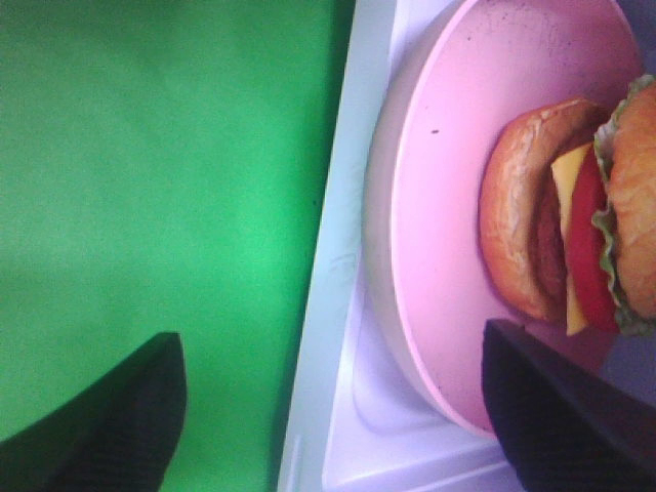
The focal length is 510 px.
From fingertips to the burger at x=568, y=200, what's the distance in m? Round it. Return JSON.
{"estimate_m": 0.13}

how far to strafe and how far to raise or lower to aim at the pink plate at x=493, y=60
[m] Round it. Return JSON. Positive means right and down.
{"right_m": 0.07, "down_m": -0.06}

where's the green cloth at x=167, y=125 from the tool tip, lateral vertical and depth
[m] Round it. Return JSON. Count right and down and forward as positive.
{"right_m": -0.06, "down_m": -0.04, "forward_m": 0.10}

